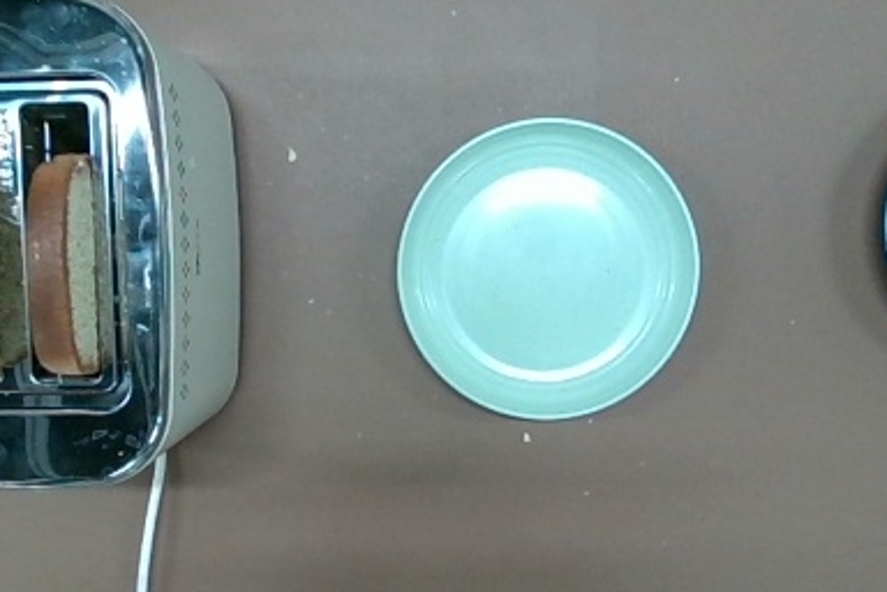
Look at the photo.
After a quarter turn clockwise of the image, which of the slice near (x=63, y=186) or the toaster near (x=3, y=75) lies closer to the right edge? the toaster
If someone claimed the toaster near (x=3, y=75) is larger than the slice near (x=63, y=186), would they be in error? no
To set a sponge in the same half of the image as the toaster near (x=3, y=75), should the robot put it in the left or right half? left
Along a one-metre shelf, which could you line up more of, end to end: the slice near (x=63, y=186) or the toaster near (x=3, y=75)? the slice
Would the slice near (x=63, y=186) be on the right or left hand side of a person looking over the camera's shoulder? left
